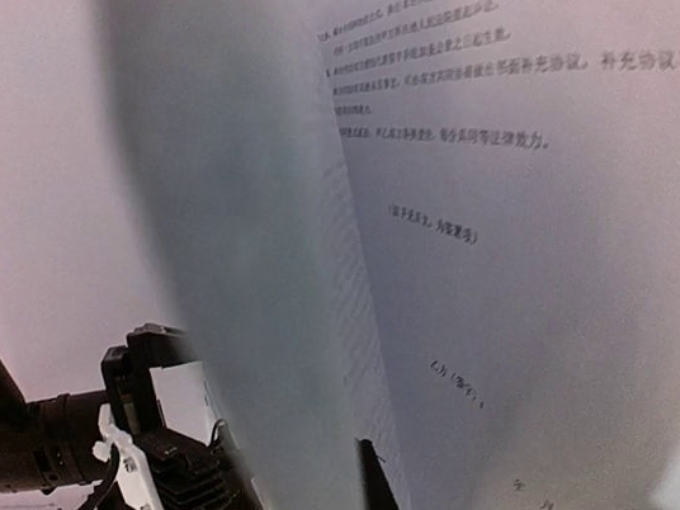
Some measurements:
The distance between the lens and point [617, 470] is 8 cm.
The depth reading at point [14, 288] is 40 cm.
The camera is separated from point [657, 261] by 7 cm.
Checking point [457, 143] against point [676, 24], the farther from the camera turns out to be point [457, 143].
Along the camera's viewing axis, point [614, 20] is 7 cm out.
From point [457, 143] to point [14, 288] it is 49 cm.
